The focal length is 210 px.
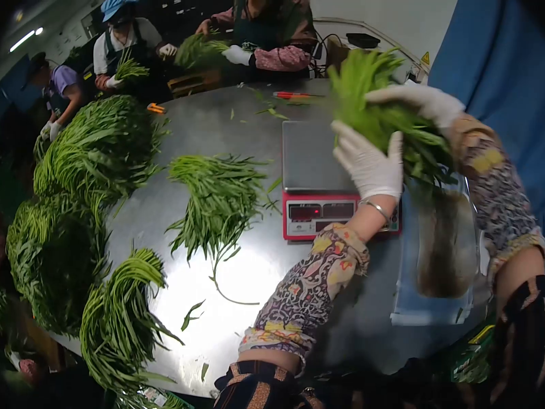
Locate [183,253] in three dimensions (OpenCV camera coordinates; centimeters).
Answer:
(-23.0, 12.5, 49.5)

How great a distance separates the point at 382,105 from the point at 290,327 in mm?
310

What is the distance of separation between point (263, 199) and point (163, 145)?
1.491ft

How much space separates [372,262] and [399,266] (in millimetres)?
84

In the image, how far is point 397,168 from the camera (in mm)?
258

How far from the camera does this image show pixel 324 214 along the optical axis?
0.459 metres

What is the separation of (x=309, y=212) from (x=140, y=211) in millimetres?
507

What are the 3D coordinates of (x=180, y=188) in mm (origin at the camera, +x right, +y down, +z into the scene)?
(-279, -49, 588)

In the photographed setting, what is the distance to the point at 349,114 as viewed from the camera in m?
0.270

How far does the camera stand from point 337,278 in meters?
0.237

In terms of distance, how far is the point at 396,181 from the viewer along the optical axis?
257 millimetres

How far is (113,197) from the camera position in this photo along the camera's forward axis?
0.590 metres

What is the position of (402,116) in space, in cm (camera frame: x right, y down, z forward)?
(18.6, -12.7, 23.8)

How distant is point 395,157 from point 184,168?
0.513 meters

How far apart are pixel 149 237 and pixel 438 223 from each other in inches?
33.54

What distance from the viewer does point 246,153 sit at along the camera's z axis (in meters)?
0.627

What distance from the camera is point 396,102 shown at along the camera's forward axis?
227 millimetres

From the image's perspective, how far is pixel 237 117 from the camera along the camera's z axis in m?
0.717
